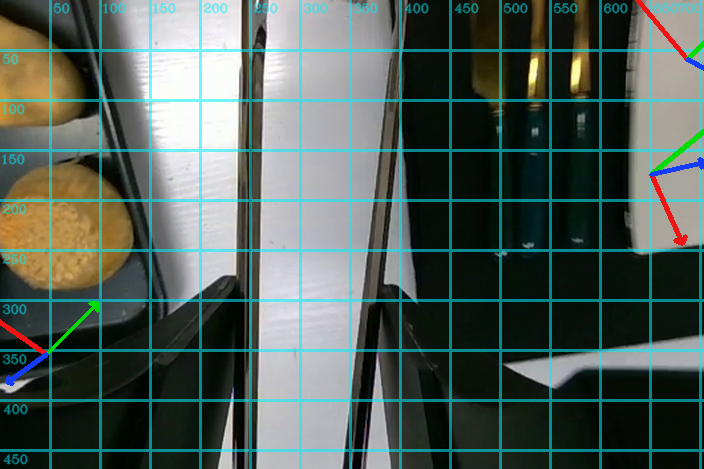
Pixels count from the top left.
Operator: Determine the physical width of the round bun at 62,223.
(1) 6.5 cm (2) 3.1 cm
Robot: (1)
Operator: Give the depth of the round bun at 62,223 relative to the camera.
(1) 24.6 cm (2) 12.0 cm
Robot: (1)
